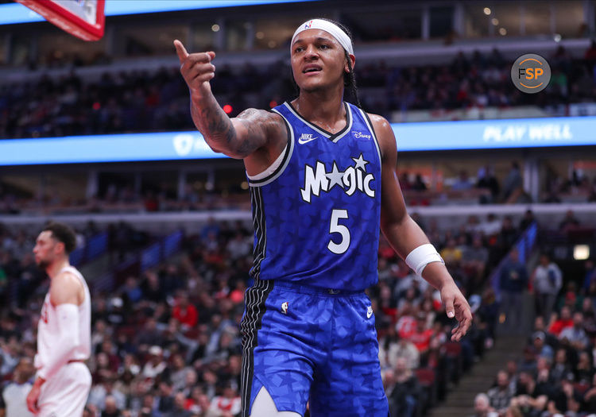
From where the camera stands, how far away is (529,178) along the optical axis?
24609 mm

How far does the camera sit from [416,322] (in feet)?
44.3

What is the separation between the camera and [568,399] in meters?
10.5

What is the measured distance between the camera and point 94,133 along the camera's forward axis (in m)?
25.8

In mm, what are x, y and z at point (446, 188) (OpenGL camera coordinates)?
(4659, 625, -24625)

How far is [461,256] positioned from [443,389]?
501cm

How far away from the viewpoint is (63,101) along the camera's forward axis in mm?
28422

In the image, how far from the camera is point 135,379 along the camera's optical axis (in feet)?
46.1

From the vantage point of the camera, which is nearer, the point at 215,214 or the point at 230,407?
the point at 230,407

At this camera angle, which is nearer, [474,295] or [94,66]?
[474,295]

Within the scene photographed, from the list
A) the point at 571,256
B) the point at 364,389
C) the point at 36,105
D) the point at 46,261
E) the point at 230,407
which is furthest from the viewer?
the point at 36,105

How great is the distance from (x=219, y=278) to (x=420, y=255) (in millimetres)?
15171

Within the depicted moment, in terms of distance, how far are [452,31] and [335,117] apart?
24.0 m

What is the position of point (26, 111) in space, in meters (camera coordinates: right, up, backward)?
(-9.87, 3.53, -28.48)

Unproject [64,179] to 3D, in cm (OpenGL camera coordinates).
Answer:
(-919, 116, -3086)

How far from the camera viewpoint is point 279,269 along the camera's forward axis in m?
3.56

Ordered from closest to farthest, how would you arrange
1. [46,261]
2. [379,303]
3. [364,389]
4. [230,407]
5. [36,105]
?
1. [364,389]
2. [46,261]
3. [230,407]
4. [379,303]
5. [36,105]

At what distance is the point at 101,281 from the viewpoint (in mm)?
22703

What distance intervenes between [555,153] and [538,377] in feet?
47.6

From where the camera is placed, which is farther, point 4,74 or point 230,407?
point 4,74

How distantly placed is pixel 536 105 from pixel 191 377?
13027 mm

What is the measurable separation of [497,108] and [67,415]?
1816cm

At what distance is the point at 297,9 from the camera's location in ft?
96.4
